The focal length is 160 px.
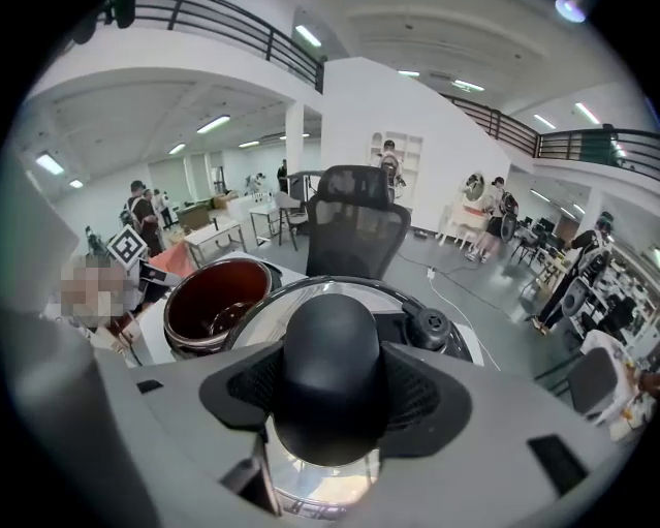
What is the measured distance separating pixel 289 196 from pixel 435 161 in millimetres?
2743

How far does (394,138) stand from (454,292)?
2823 mm

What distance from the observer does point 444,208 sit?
2649 millimetres

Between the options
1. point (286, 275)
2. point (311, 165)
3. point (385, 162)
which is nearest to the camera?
point (286, 275)

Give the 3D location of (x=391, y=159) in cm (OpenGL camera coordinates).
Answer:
(88.7, 151.2, -192.8)

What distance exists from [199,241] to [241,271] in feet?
6.355

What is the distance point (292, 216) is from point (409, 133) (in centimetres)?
264.0

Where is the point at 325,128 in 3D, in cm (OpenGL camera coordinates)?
(-10.5, 297.5, -281.7)

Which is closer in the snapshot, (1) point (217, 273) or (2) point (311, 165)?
(1) point (217, 273)

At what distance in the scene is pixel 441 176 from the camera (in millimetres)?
2369

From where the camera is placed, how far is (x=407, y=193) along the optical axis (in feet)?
9.172

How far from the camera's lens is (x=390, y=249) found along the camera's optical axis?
64.8 cm

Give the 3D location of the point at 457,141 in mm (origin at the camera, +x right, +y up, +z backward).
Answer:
(2316, 2277, -1932)

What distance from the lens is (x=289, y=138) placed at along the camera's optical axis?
95.59 inches

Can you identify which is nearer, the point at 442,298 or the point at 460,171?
the point at 442,298

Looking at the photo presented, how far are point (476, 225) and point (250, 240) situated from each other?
4409mm

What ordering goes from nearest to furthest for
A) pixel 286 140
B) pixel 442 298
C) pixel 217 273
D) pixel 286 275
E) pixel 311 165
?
pixel 217 273 → pixel 286 275 → pixel 442 298 → pixel 286 140 → pixel 311 165

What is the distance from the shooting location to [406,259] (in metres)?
2.207

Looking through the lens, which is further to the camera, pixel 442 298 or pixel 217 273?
pixel 442 298

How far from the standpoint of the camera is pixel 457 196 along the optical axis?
242.3 centimetres

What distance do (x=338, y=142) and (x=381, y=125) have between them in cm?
96.1

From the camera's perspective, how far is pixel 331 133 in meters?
2.828

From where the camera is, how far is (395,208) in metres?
0.577
